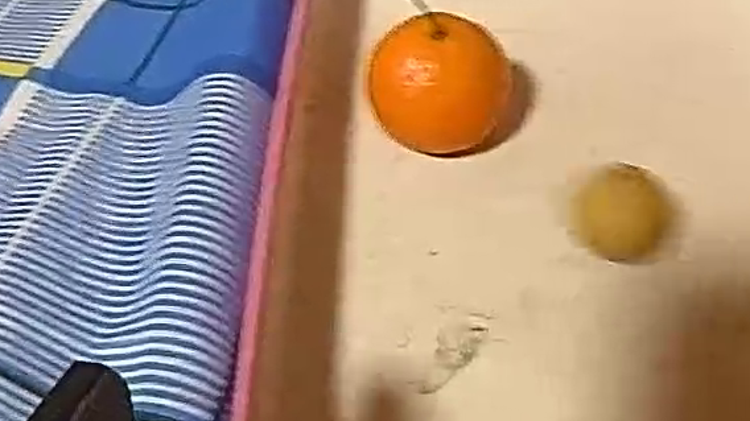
Query: Which way should the wrist shift in the image, right or left, to go from hovering above the tangerine at (435, 74) to hovering above the small tan fruit at (618, 211)?
Result: right
Query: Looking at a see-through print of this image from behind, is the small tan fruit at (618, 211) to the left or right of the tangerine at (435, 74)?
Result: left
